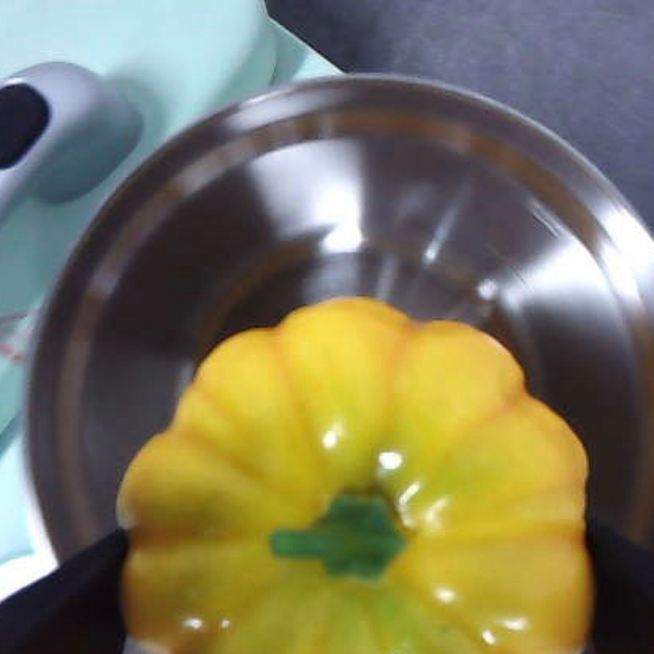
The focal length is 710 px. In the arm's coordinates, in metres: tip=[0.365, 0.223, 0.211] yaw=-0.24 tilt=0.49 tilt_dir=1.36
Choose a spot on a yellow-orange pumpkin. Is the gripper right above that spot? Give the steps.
Yellow-orange pumpkin: pixel (358, 524)
Where the gripper would land: (362, 549)
Gap right in the picture ≈ -0.001 m
Gap up in the picture ≈ 0.007 m
Picture right, in the arm's axes = (cos(yaw), sin(yaw)) = (cos(-0.24), sin(-0.24)) = (0.971, -0.238)
Picture up, in the arm's axes = (-sin(yaw), cos(yaw)) = (0.238, 0.971)
Move = gap right * picture right + gap up * picture up = -0.001 * (0.971, -0.238) + 0.007 * (0.238, 0.971) = (0.001, 0.007) m
Target = tip + move = (0.365, 0.223) + (0.001, 0.007) = (0.366, 0.230) m
Length of the move = sqrt(0.001^2 + 0.007^2) = 0.007 m
Lined up (within 0.02 m)? 0.007 < 0.02, so yes
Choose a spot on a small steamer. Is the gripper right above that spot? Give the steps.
Small steamer: pixel (360, 285)
Where the gripper would land: (362, 549)
Gap right in the picture ≈ -0.002 m
Gap up in the picture ≈ 0.065 m
Picture right, in the arm's axes = (cos(yaw), sin(yaw)) = (cos(-0.24), sin(-0.24)) = (0.971, -0.238)
Picture up, in the arm's axes = (-sin(yaw), cos(yaw)) = (0.238, 0.971)
Move = gap right * picture right + gap up * picture up = -0.002 * (0.971, -0.238) + 0.065 * (0.238, 0.971) = (0.014, 0.064) m
Target = tip + move = (0.365, 0.223) + (0.014, 0.064) = (0.379, 0.287) m
Length of the move = sqrt(0.014^2 + 0.064^2) = 0.066 m
Lined up (within 0.02 m)? 0.066 >= 0.02, so no
